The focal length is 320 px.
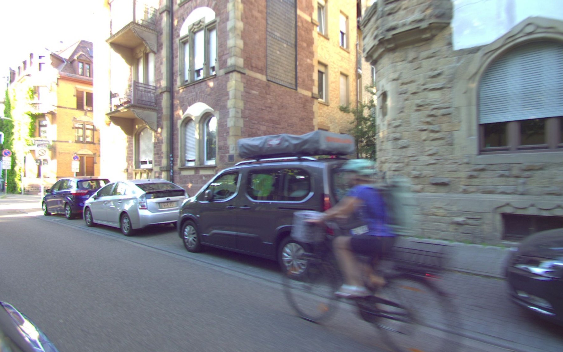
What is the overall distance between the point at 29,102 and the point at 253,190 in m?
35.9

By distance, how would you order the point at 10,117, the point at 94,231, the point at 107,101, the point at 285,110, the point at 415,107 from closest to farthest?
1. the point at 415,107
2. the point at 94,231
3. the point at 285,110
4. the point at 107,101
5. the point at 10,117

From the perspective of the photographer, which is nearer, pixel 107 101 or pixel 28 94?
pixel 107 101

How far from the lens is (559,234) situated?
338 cm

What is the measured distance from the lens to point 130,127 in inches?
629

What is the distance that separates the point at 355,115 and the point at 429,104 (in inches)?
500

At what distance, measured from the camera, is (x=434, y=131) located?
22.9ft

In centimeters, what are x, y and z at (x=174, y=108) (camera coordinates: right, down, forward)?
(-471, -288, 1382)

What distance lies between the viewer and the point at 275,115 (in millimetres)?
12975

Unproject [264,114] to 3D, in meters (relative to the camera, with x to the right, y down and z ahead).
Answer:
(-0.66, -2.37, 12.50)

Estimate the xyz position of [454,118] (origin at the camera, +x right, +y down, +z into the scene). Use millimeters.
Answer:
(3676, -1185, 6705)

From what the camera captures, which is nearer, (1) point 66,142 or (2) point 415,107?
(2) point 415,107

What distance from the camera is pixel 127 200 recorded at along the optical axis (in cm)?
831

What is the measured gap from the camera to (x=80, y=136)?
3615cm

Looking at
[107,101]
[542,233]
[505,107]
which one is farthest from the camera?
[107,101]

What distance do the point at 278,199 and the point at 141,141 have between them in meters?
13.1

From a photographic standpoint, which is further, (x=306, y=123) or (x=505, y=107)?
(x=306, y=123)

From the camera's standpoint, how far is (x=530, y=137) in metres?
10.4

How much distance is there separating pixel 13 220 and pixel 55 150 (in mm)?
22526

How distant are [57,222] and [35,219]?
230cm

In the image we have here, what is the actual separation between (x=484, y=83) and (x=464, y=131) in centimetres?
104

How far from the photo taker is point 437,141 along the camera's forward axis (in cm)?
694

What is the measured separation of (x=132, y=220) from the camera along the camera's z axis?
317 inches
